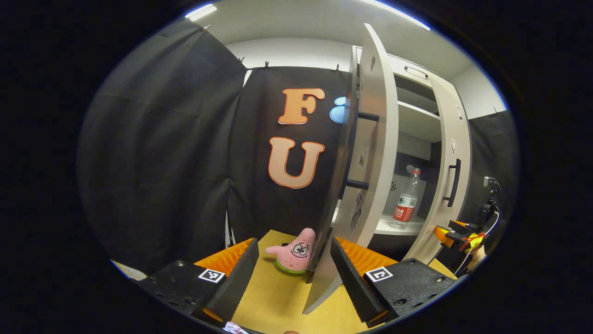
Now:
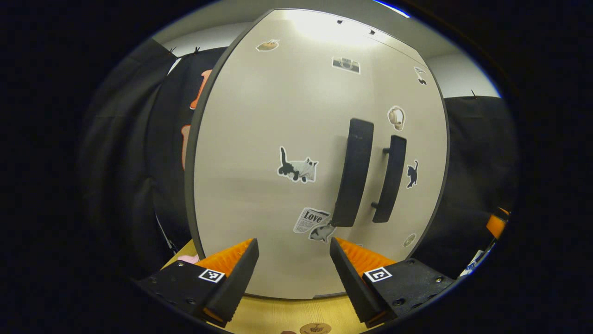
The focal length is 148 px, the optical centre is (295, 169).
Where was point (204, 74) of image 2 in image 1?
[285, 92]
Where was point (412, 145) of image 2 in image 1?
[460, 164]
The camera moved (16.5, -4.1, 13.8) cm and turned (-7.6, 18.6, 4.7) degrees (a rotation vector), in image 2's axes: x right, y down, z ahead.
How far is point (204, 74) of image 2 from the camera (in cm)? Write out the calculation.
In image 1: (285, 92)
Lens distortion: too large to triangulate
Depth ≈ 58.2 cm
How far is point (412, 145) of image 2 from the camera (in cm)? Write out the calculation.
In image 1: (460, 164)
Lens distortion: too large to triangulate
Depth ≈ 20.3 cm
